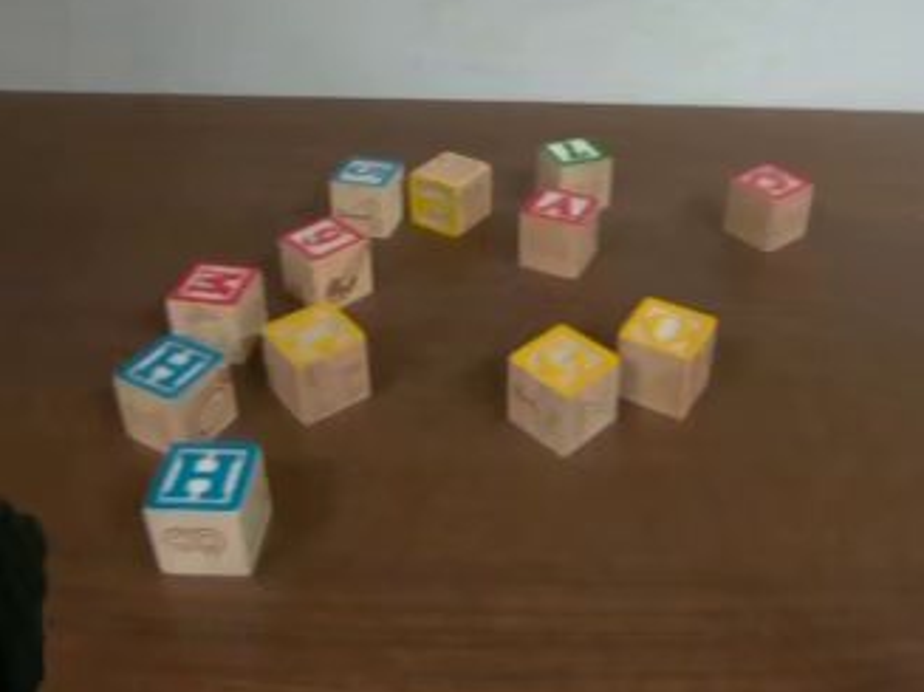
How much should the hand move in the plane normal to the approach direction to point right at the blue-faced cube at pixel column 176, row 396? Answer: left 0.115 metres and down 0.130 metres
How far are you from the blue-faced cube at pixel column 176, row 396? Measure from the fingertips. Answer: 0.262 metres
